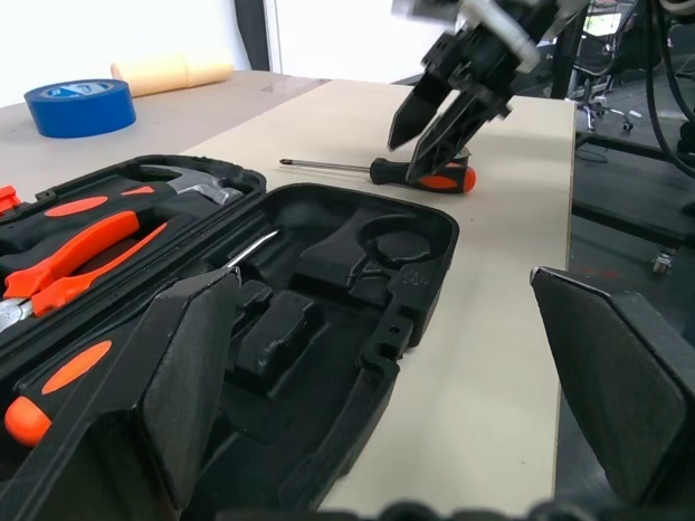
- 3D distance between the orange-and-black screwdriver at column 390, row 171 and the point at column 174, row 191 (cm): 16.8
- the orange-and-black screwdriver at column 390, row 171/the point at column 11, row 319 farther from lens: orange-and-black screwdriver at column 390, row 171
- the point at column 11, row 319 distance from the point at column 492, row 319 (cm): 23.4
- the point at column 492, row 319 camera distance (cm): 23.6
